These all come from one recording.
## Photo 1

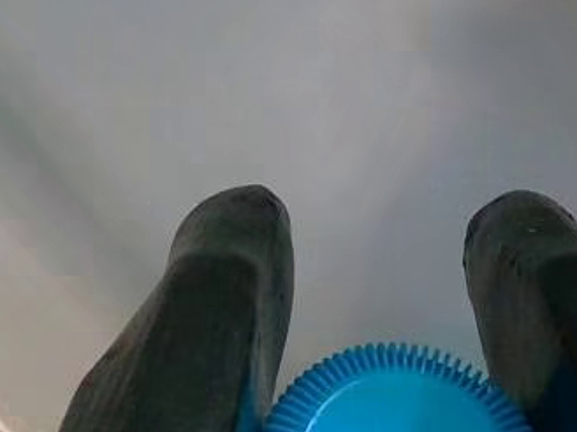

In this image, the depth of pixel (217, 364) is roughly 64 millimetres.
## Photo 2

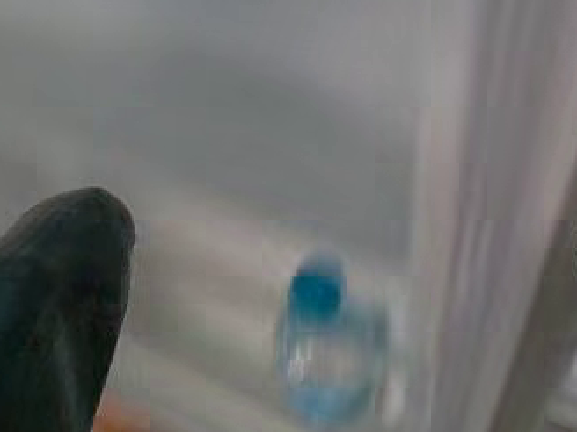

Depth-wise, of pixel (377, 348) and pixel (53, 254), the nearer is pixel (53, 254).
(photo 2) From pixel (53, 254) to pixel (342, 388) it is 378 millimetres.
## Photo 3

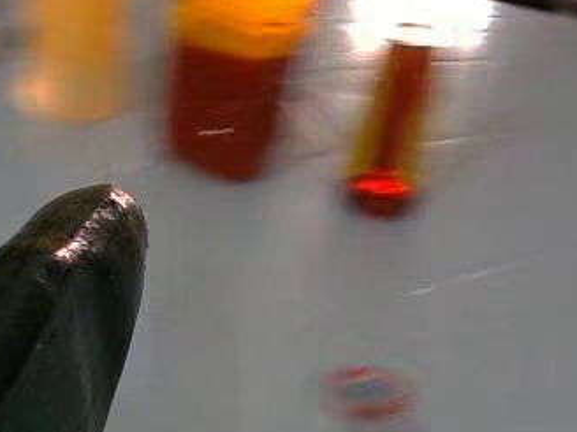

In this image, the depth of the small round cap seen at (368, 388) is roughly 234 millimetres.
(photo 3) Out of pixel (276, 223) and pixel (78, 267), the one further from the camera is pixel (276, 223).
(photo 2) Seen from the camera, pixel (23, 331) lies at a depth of 68 millimetres.
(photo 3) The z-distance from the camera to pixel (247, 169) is 342 millimetres.
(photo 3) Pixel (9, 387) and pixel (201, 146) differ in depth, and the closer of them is pixel (9, 387).
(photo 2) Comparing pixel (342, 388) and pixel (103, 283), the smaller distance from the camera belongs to pixel (103, 283).
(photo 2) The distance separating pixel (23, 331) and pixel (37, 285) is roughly 6 millimetres.
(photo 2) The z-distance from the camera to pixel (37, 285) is 73 millimetres.
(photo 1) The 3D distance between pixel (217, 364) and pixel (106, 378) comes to 10 millimetres.
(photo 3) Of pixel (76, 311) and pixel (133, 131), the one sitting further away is pixel (133, 131).
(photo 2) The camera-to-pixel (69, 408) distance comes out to 78 millimetres.
